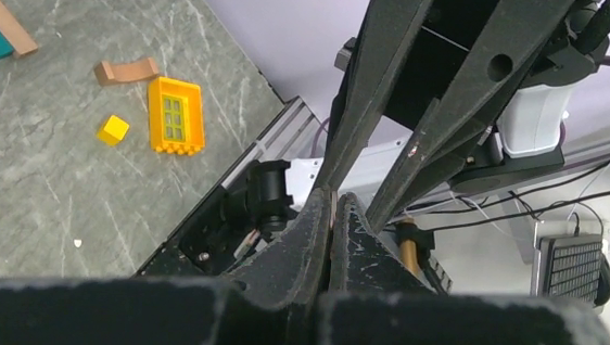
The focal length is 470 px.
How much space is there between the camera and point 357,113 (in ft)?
0.53

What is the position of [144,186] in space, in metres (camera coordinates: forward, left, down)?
(0.642, 0.207, 0.017)

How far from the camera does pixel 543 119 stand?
1.341 ft

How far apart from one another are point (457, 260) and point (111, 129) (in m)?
0.88

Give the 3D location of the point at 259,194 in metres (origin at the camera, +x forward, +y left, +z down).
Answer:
(0.618, 0.056, 0.028)

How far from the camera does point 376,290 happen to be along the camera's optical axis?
76mm

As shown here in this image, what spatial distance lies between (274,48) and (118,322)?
33.79 inches

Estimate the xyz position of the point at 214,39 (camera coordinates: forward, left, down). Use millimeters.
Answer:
(801, 151, -226)

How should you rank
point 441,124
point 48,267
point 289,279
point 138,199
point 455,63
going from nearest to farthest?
point 289,279 → point 441,124 → point 455,63 → point 48,267 → point 138,199

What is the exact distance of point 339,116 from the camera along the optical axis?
0.17 meters

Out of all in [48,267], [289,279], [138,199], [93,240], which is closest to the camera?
[289,279]

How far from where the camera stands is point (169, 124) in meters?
0.68

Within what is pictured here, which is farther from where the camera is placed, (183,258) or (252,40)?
(252,40)

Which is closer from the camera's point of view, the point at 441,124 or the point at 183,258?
the point at 441,124

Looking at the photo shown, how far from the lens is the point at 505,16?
0.482 ft

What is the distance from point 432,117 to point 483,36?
0.107 feet

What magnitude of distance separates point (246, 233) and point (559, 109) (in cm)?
47.3

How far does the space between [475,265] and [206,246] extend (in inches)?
29.44

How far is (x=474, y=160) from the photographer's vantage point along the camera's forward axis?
48.3 cm

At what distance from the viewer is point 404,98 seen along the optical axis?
20.4cm

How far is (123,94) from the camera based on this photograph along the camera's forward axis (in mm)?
657

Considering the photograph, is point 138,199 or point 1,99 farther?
point 138,199

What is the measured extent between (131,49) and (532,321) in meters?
0.73
